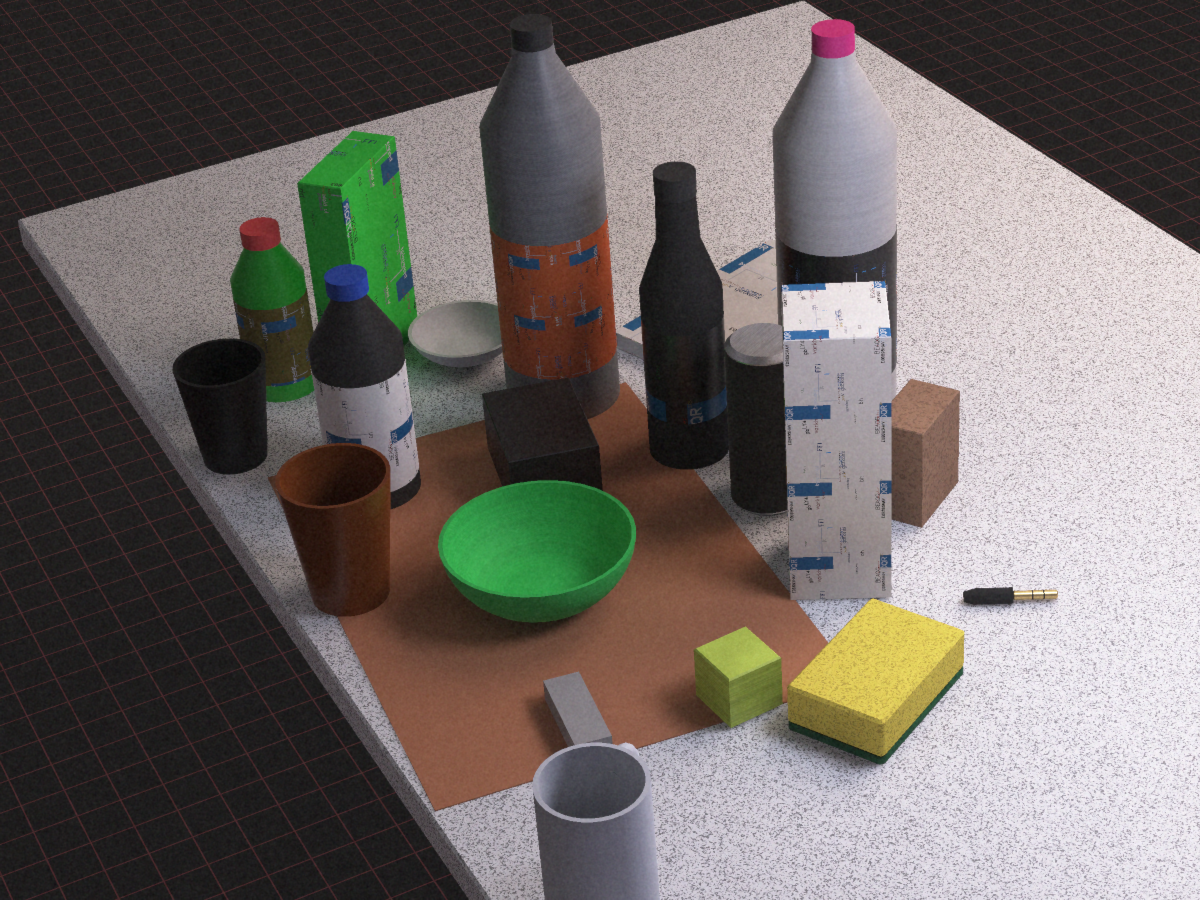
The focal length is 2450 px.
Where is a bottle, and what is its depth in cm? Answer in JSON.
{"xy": [549, 223], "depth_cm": 177.2}
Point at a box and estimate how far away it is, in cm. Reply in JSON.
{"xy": [541, 435], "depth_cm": 176.6}
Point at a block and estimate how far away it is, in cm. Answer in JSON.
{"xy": [575, 710], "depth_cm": 156.1}
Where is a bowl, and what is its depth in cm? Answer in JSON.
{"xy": [458, 333], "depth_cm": 198.3}
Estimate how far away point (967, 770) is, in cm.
151.4
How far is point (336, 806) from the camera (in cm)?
253.2
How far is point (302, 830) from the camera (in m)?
2.50
